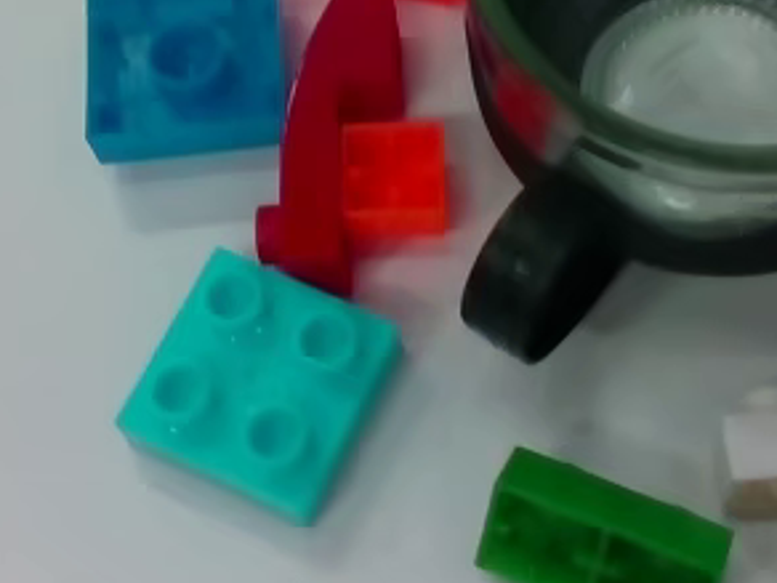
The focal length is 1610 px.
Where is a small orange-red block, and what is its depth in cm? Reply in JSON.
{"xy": [395, 179], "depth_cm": 24.5}
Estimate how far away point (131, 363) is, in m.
0.25
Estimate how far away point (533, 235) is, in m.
0.21
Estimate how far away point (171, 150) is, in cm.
25.7
